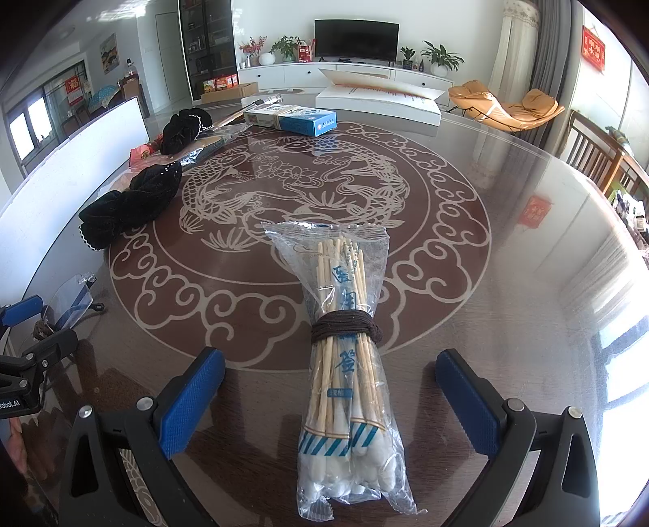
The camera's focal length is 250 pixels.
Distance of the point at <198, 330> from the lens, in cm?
12.2
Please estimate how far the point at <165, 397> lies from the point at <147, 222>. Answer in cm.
18.0
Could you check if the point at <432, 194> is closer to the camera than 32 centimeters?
Yes
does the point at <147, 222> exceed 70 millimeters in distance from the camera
Yes
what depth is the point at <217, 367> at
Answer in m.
0.100
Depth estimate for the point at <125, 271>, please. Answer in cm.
14.6
